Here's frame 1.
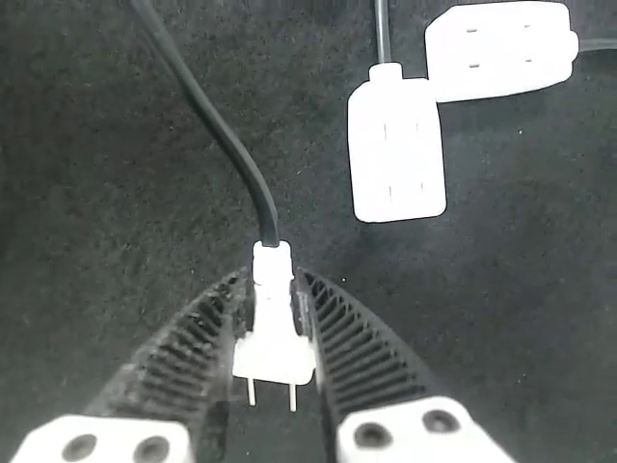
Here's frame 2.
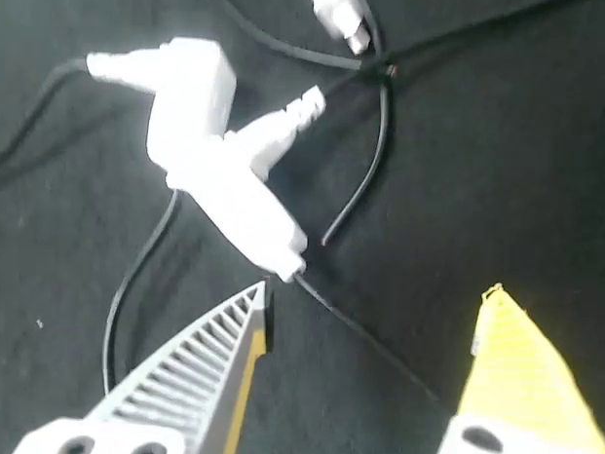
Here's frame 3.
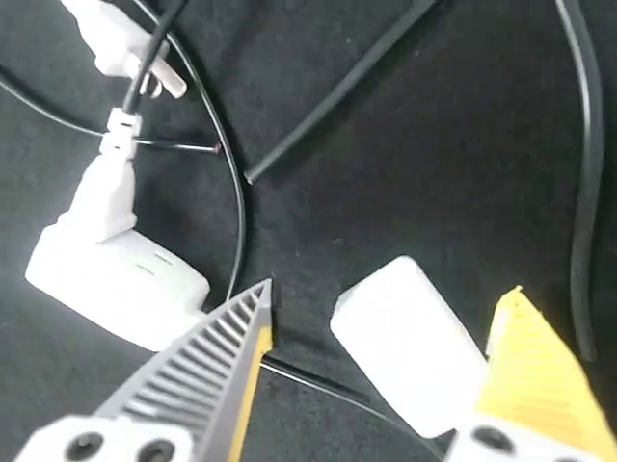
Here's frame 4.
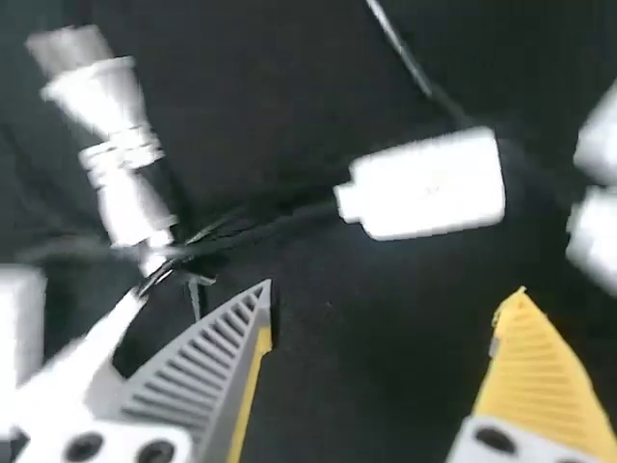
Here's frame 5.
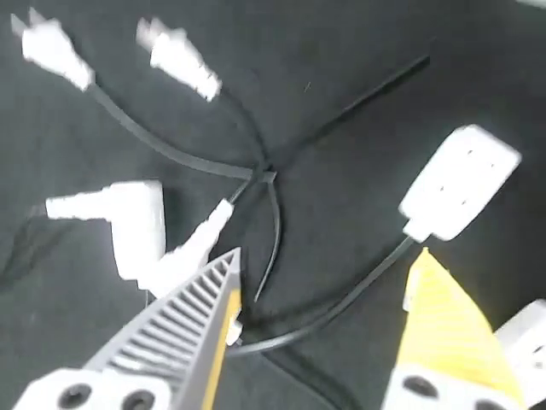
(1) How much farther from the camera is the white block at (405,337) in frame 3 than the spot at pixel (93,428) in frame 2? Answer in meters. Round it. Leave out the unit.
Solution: 0.05
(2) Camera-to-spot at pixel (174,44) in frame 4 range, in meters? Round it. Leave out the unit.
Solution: 0.17
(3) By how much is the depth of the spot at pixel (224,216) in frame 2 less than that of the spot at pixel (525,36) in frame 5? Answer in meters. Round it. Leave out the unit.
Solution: 0.05
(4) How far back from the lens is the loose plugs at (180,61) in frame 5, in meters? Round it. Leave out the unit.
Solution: 0.21
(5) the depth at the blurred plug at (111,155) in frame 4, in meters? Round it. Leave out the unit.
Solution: 0.16
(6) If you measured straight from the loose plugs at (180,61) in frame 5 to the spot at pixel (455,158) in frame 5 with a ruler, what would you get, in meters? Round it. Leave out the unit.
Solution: 0.15
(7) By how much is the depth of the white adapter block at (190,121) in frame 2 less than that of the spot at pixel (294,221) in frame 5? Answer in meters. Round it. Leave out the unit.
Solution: 0.06
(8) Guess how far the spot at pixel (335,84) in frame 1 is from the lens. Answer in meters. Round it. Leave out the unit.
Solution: 0.17
